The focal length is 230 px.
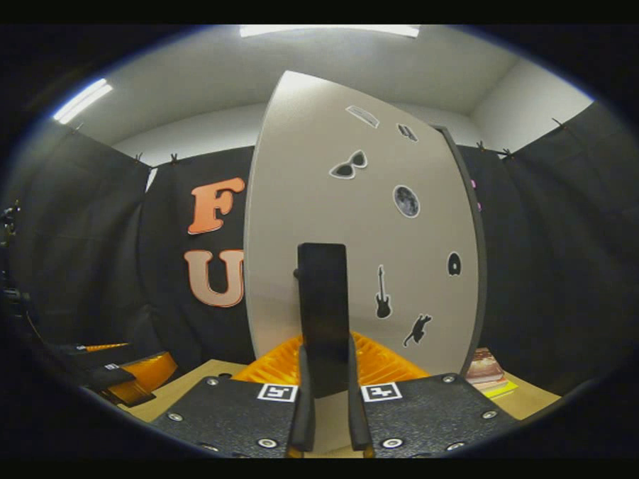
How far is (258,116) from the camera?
185.5cm

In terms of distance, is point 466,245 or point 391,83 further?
point 391,83

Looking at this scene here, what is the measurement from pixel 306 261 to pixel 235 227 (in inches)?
34.97

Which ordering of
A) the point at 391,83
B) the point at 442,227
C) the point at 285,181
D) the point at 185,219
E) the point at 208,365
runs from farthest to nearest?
the point at 391,83 > the point at 185,219 > the point at 208,365 > the point at 442,227 > the point at 285,181

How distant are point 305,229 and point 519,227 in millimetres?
1231

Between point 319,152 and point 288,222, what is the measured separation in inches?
3.56

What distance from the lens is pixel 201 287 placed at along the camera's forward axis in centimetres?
90.0

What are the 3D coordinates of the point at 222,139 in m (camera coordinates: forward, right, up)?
(1.818, -0.930, 1.087)

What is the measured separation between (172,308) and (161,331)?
17.5cm

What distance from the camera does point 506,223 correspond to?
2.788 ft

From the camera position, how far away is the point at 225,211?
96.9cm

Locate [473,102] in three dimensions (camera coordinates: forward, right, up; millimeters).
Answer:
(1609, 1668, 1759)

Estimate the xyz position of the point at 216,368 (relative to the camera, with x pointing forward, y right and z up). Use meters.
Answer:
(0.782, -0.470, -0.645)

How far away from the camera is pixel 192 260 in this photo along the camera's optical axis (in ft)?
3.009

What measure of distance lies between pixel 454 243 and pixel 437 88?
7.834 ft

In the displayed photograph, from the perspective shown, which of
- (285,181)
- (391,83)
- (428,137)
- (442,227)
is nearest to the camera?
(285,181)

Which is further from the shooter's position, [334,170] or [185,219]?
[185,219]

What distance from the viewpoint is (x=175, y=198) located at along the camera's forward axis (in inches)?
38.82

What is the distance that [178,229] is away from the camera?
0.945 metres

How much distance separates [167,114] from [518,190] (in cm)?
330.6

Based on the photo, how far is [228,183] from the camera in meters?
1.008

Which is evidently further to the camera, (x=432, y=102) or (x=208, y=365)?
(x=432, y=102)

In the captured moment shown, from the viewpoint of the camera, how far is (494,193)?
2.951 feet
